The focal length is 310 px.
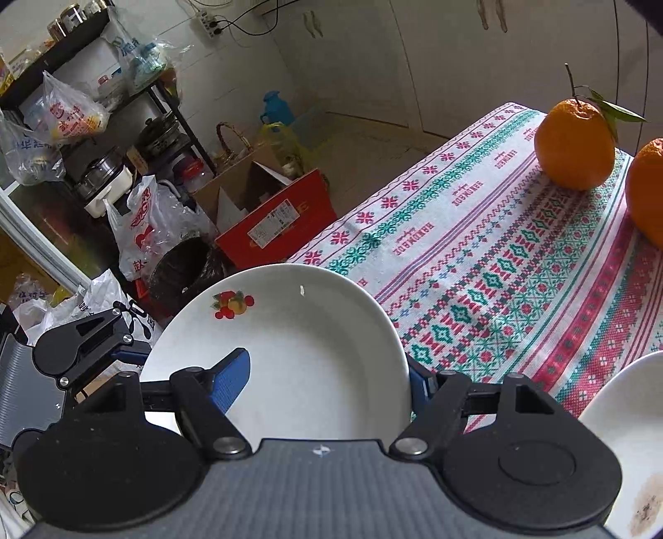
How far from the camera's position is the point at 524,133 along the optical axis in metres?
0.255

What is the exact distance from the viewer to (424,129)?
1.106 metres

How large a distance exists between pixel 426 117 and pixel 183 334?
1.216m

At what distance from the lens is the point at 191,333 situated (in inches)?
7.28

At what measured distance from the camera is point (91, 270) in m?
0.962

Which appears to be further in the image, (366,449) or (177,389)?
(177,389)

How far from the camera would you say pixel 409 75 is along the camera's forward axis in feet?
3.055

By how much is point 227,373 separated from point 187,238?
98.8 cm

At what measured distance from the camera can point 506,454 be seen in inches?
1.89

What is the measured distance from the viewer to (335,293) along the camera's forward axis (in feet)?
0.532

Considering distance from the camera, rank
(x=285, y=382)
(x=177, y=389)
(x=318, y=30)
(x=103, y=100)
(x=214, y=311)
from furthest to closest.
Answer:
(x=318, y=30) > (x=103, y=100) > (x=214, y=311) > (x=285, y=382) > (x=177, y=389)

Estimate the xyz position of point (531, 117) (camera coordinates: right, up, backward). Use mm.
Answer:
(254, 202, -266)

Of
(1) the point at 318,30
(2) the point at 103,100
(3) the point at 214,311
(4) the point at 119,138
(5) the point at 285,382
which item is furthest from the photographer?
(4) the point at 119,138

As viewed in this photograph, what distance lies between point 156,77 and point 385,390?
119.6 cm

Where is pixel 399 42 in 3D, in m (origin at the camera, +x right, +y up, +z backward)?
(0.280, 0.867, -0.828)

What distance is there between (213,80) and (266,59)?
1.033 ft

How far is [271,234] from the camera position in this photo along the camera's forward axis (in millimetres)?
762

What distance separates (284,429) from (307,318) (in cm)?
6.2

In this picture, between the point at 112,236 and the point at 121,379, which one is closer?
the point at 121,379

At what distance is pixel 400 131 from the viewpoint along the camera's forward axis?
121.1 cm

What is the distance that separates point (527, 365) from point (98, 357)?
28.1cm

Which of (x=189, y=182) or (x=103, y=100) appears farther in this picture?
(x=189, y=182)

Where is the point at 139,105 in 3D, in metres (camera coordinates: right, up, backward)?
(-0.885, 0.871, -1.116)
